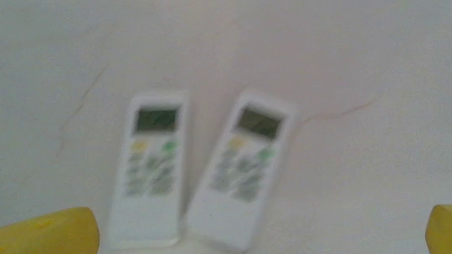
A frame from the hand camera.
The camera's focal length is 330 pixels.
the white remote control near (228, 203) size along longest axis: 0.14 m.
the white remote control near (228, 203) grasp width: 0.06 m.
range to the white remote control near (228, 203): 0.26 m.
